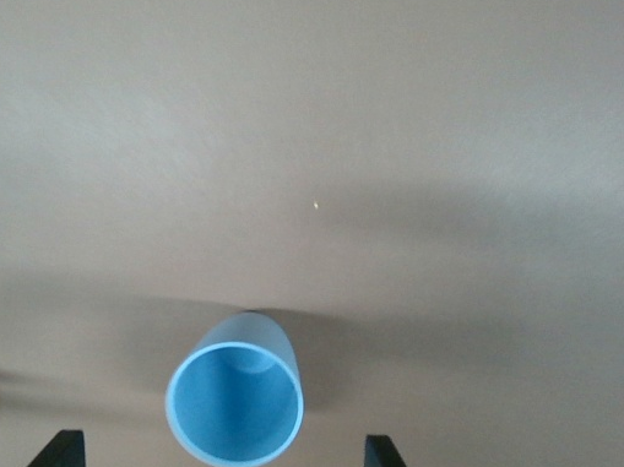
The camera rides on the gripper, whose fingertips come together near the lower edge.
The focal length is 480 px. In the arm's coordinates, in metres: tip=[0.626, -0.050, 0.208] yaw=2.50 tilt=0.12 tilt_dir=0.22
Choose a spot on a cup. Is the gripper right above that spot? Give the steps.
Cup: at (233, 392)
Going straight down, the gripper lands at: (259, 328)
Offset right in the image: about -0.021 m
Offset up in the image: about -0.053 m
Image right, in the arm's axes = (cos(yaw), sin(yaw)) = (cos(2.50), sin(2.50)) = (-0.801, 0.598)
Image up, in the arm's axes = (-sin(yaw), cos(yaw)) = (-0.598, -0.801)
Move = offset right * image right + offset up * image up = -0.021 * (-0.801, 0.598) + (-0.053) * (-0.598, -0.801) = (0.049, 0.030) m
Goal = tip + move = (0.626, -0.050) + (0.049, 0.030) = (0.675, -0.020) m
Length of the move = sqrt(0.049^2 + 0.030^2) = 0.057 m
Lined up (within 0.02 m)? 0.057 >= 0.02, so no
